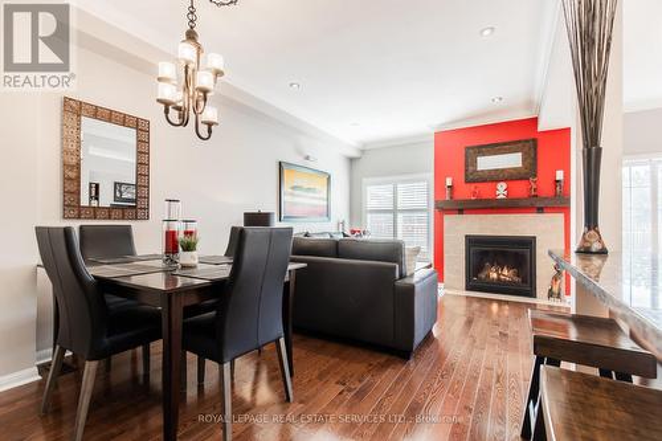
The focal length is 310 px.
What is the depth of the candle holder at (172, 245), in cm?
214.5
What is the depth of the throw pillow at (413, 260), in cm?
277.3
